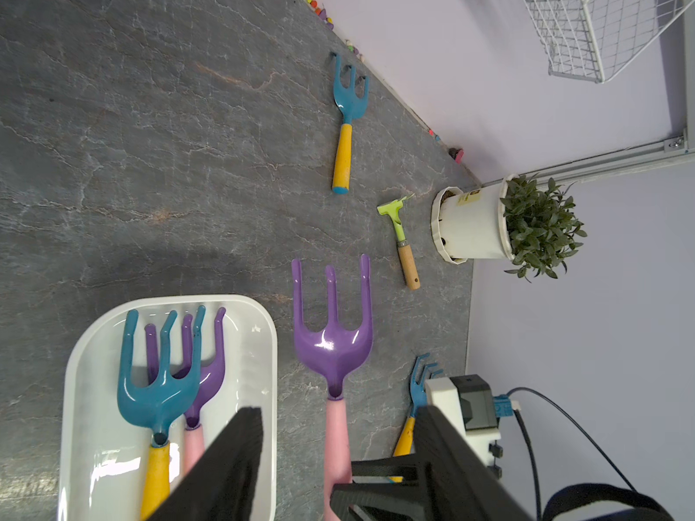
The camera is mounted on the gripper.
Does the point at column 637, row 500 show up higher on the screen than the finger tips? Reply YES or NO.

NO

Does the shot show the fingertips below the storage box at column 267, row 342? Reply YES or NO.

YES

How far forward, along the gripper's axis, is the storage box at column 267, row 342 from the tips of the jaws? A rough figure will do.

0.17m

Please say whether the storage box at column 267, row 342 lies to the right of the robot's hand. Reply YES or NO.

NO

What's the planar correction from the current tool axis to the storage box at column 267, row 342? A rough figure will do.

0.07m to the left and 0.13m down

